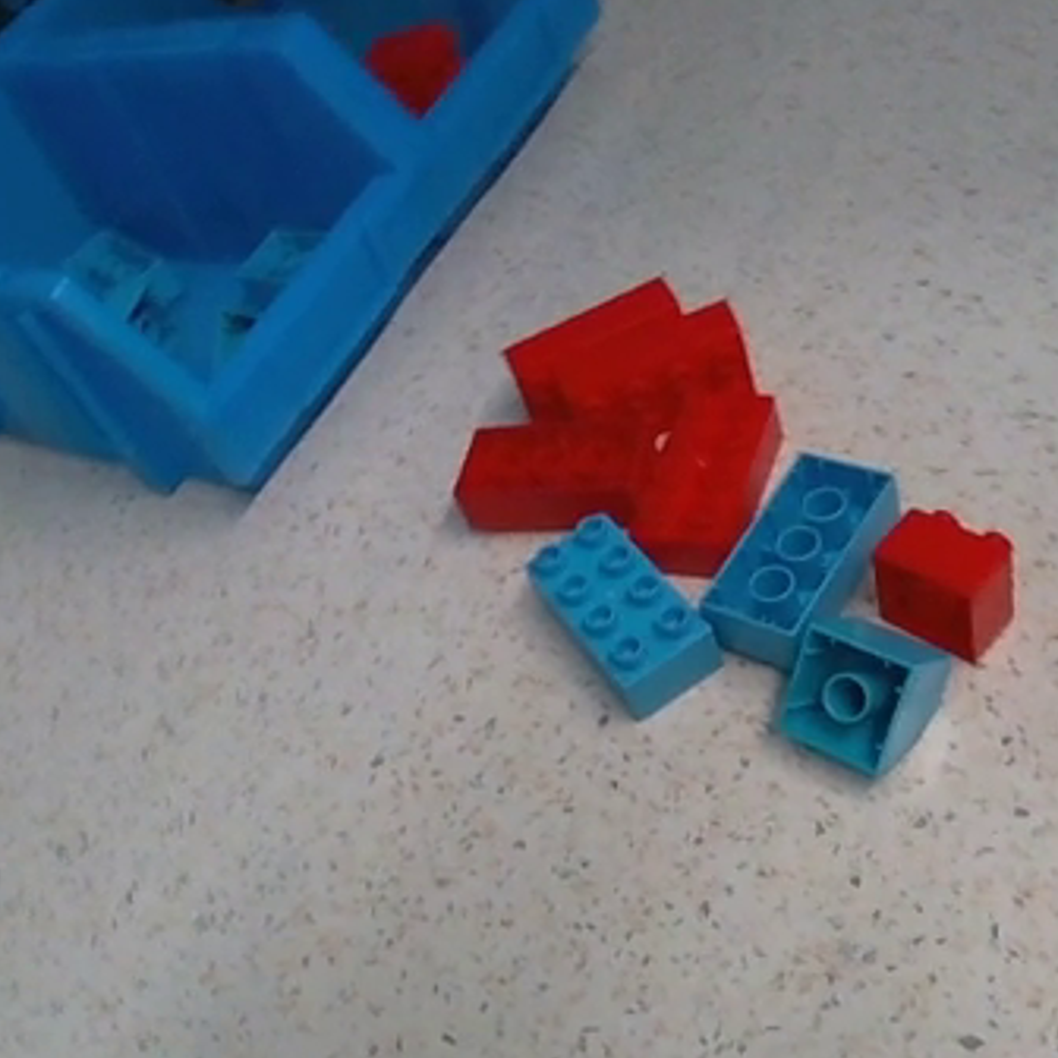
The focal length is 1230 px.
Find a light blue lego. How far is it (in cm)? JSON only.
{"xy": [628, 615], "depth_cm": 36.8}
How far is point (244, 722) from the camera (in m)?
0.423
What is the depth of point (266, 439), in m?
0.465
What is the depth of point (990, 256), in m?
0.431
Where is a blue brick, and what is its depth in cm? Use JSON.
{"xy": [864, 691], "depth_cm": 33.1}
